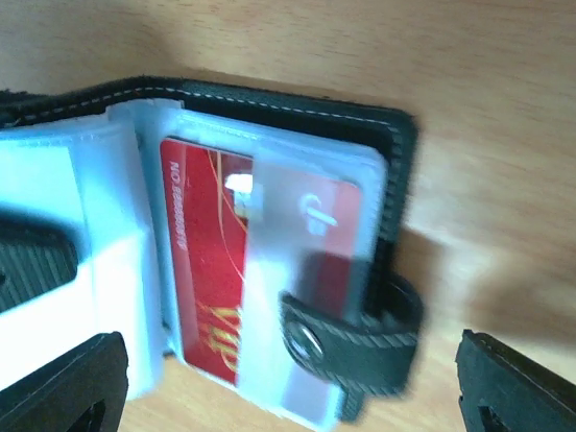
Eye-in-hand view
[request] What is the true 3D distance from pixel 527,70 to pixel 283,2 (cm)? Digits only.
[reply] 5.0
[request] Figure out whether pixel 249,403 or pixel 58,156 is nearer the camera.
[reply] pixel 58,156
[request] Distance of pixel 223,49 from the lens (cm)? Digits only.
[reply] 9.7
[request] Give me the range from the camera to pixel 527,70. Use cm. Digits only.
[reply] 7.3
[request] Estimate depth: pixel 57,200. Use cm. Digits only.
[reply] 9.5
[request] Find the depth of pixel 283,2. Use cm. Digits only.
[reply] 8.6
